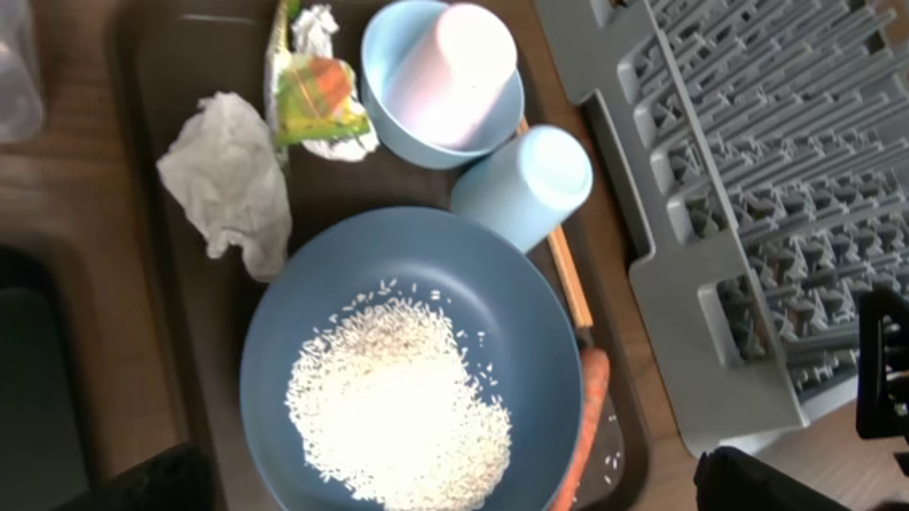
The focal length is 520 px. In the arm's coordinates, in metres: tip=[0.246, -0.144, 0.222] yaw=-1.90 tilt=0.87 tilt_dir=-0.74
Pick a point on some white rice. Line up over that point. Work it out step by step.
White rice: pixel (399, 426)
Spot straight below the gripper: (284, 464)
Error right in the image ≈ 0.067 m
Error up in the image ≈ 0.023 m
Image right, in the arm's axes = (cos(yaw), sin(yaw)) = (cos(-1.90), sin(-1.90)) = (-0.323, -0.946)
Image up, in the arm's axes = (-sin(yaw), cos(yaw)) = (0.946, -0.323)
Move = error right · image right + error up · image up = 0.067 · (-0.323, -0.946) + 0.023 · (0.946, -0.323) = (0.000, -0.071) m
Goal = tip + move = (0.246, -0.144) + (0.000, -0.071) = (0.246, -0.215) m
Distance to move = √(0.000² + (-0.071)²) = 0.071 m
Lined up to begin with (within 0.02 m)? 0.071 ≥ 0.02, so no
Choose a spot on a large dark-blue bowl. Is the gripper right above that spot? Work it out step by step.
Large dark-blue bowl: pixel (410, 243)
Spot straight below the gripper: (284, 464)
Error right in the image ≈ 0.060 m
Error up in the image ≈ 0.133 m
Image right, in the arm's axes = (cos(yaw), sin(yaw)) = (cos(-1.90), sin(-1.90)) = (-0.323, -0.946)
Image up, in the arm's axes = (-sin(yaw), cos(yaw)) = (0.946, -0.323)
Move = error right · image right + error up · image up = 0.060 · (-0.323, -0.946) + 0.133 · (0.946, -0.323) = (0.106, -0.100) m
Goal = tip + move = (0.246, -0.144) + (0.106, -0.100) = (0.352, -0.244) m
Distance to move = √(0.106² + (-0.100)²) = 0.146 m
Lined up (within 0.02 m)? 0.146 ≥ 0.02, so no
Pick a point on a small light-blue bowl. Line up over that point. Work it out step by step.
Small light-blue bowl: pixel (399, 24)
Spot straight below the gripper: (284, 464)
Error right in the image ≈ 0.040 m
Error up in the image ≈ 0.284 m
Image right, in the arm's axes = (cos(yaw), sin(yaw)) = (cos(-1.90), sin(-1.90)) = (-0.323, -0.946)
Image up, in the arm's axes = (-sin(yaw), cos(yaw)) = (0.946, -0.323)
Move = error right · image right + error up · image up = 0.040 · (-0.323, -0.946) + 0.284 · (0.946, -0.323) = (0.256, -0.130) m
Goal = tip + move = (0.246, -0.144) + (0.256, -0.130) = (0.502, -0.274) m
Distance to move = √(0.256² + (-0.130)²) = 0.287 m
Lined up to begin with (within 0.02 m)? 0.287 ≥ 0.02, so no
